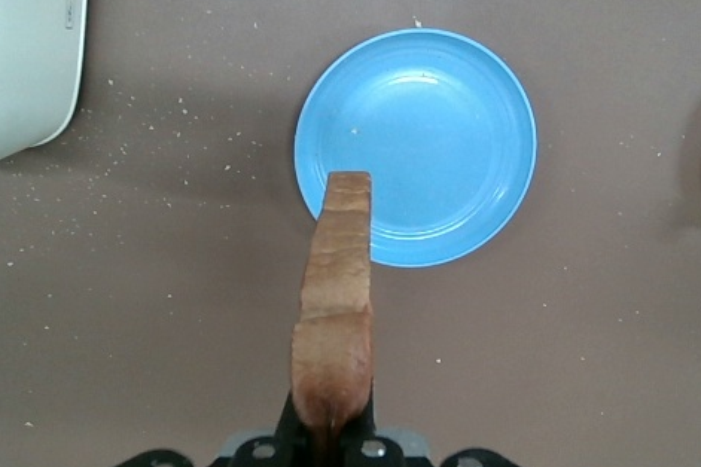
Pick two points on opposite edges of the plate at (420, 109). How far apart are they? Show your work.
Real size ≈ 19.8 cm
Edge pixels: (324, 75), (511, 215)
Apparent size = √((511 − 324)² + (215 − 75)²) = 234 px
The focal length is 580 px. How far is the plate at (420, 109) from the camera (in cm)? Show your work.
Depth = focal length × real size ÷ apparent size = 580 × 19.8 ÷ 234 = 49.1 cm
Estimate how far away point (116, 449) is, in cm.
54.2
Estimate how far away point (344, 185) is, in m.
0.212
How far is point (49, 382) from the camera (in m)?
0.514
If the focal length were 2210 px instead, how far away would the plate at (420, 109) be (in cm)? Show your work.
Depth = focal length × real size ÷ apparent size = 2210 × 19.8 ÷ 234 = 187.0 cm
